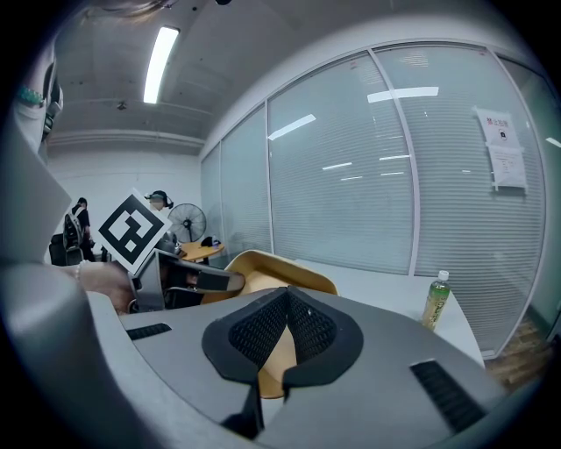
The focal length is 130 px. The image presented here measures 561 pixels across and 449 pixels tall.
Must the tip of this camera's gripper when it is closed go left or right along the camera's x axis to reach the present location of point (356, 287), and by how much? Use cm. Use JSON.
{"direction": "right", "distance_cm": 36.6}

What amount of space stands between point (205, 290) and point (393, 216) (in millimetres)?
863

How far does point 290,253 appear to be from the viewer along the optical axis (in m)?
1.117

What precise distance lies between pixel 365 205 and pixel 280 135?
0.927m

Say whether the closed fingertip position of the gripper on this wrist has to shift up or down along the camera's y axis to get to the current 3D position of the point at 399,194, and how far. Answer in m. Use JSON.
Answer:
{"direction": "up", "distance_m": 0.218}

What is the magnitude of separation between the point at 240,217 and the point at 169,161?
7.726 ft

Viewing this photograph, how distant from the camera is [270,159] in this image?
3.804ft

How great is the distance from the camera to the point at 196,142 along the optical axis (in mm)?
2227

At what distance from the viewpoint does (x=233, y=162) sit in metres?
1.571

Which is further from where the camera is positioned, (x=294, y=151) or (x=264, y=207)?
(x=264, y=207)

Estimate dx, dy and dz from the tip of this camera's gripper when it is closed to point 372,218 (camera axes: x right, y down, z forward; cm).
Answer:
(52.5, -8.4, 58.9)

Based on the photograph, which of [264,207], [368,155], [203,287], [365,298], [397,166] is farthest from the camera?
[264,207]

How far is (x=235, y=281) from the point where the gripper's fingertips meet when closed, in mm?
93

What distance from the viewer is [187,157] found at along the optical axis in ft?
7.812

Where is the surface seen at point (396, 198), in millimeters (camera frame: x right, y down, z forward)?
(619, -141, 599)

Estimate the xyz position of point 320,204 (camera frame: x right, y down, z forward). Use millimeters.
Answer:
(250, -136, 905)

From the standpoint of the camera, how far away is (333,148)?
0.792m

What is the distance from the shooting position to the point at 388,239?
64.5cm

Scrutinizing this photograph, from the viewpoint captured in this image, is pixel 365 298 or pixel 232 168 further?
pixel 232 168

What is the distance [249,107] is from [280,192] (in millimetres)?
1250

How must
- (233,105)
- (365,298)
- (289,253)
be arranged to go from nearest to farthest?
(365,298) < (289,253) < (233,105)

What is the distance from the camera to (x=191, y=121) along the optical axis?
225.9 centimetres

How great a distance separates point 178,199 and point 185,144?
118.1 cm

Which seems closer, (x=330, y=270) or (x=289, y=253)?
(x=330, y=270)

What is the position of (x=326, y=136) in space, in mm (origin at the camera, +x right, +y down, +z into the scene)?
(292, -615, 807)

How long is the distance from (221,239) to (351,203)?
1.936 m

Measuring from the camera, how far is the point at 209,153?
2.115m
